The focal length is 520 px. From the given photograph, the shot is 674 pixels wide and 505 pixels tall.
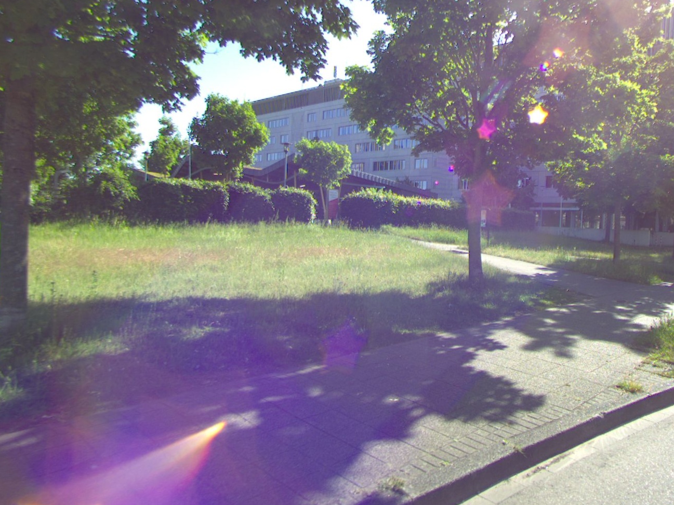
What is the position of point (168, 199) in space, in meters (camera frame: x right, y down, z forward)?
(-6.85, -2.11, 21.79)

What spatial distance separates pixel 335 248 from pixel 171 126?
19780 millimetres

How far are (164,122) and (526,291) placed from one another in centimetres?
2765

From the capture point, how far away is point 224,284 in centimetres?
964

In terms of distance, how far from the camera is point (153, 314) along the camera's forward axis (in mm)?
6839

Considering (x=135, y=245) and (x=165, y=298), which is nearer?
(x=165, y=298)

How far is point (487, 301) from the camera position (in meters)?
8.44

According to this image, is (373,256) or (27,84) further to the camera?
(373,256)

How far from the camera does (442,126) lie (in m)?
10.7

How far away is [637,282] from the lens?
13.3 meters

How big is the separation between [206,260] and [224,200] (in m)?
10.8

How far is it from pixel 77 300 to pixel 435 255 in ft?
34.1

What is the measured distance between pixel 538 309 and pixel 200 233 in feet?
45.8

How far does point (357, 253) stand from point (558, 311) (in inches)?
350

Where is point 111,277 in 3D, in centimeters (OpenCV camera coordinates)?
(-423, 45, 1022)

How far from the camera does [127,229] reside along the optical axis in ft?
62.6

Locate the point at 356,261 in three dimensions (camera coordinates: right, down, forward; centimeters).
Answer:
(57, 23, 1408)

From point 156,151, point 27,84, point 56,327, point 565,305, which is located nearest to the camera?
point 56,327

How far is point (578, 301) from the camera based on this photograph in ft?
30.6

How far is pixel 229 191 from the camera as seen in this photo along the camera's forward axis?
80.3ft

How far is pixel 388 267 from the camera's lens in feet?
43.6

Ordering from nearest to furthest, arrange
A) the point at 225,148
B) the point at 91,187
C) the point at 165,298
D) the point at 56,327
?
the point at 56,327
the point at 165,298
the point at 91,187
the point at 225,148

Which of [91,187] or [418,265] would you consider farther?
[91,187]
